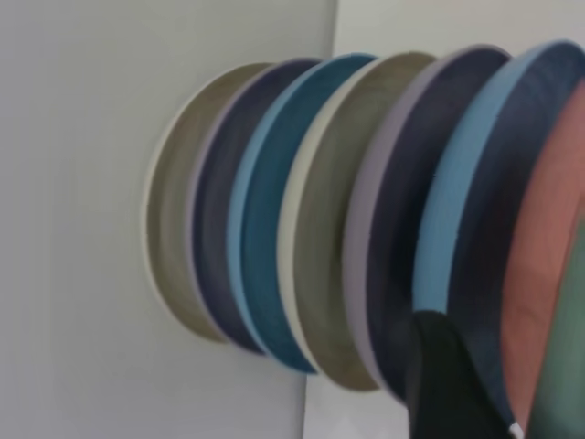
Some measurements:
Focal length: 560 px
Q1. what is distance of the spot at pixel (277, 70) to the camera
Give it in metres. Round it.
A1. The camera is 0.35m from the spot at pixel (277, 70).

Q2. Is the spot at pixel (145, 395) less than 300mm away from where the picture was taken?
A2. nope

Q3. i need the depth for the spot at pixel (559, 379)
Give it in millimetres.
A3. 122mm, roughly.

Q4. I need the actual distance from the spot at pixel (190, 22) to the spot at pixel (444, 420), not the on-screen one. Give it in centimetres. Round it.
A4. About 39cm apart.

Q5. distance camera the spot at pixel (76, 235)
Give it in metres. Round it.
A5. Maybe 0.39m.

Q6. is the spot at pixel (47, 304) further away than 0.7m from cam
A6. nope

